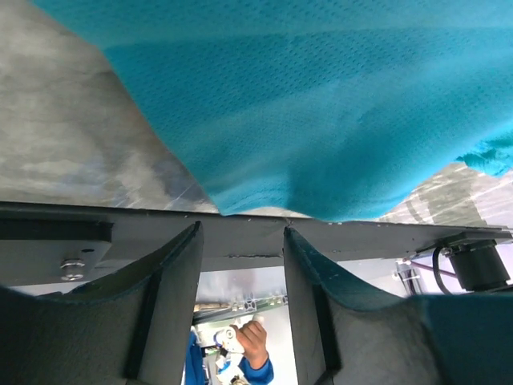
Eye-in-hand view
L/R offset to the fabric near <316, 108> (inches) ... right by 1.0
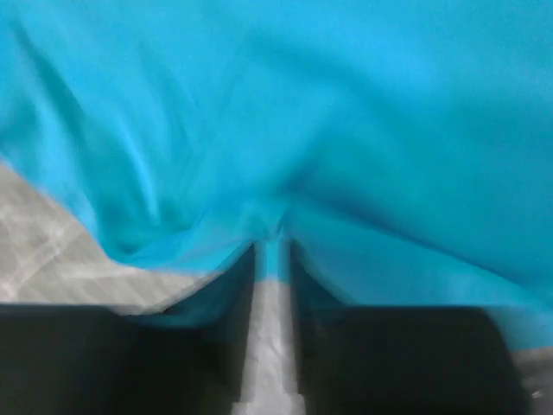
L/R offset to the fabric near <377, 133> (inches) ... right by 2.3
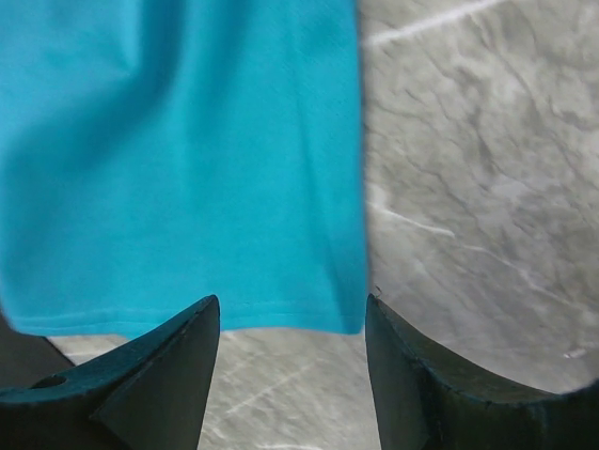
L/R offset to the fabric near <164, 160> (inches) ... left by 2.3
